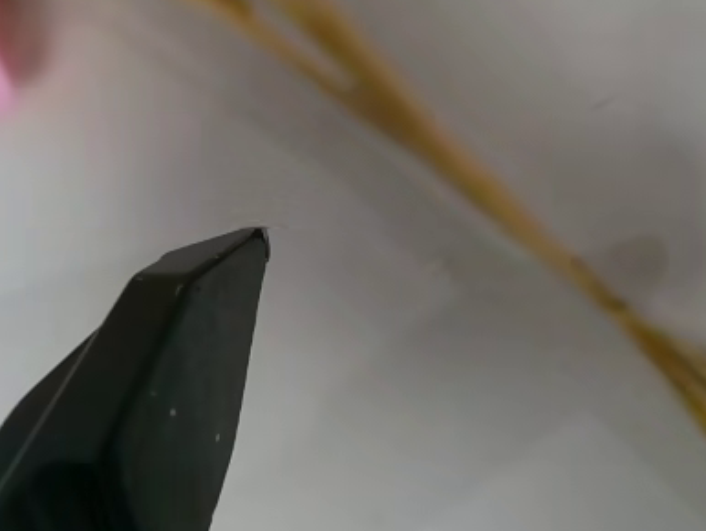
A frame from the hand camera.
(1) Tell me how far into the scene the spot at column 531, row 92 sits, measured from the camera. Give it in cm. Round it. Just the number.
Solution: 12
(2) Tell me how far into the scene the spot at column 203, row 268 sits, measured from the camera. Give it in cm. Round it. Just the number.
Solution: 8
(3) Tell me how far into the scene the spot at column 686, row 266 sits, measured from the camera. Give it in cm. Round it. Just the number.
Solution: 12
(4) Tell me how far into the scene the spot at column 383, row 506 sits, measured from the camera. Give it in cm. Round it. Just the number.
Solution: 13
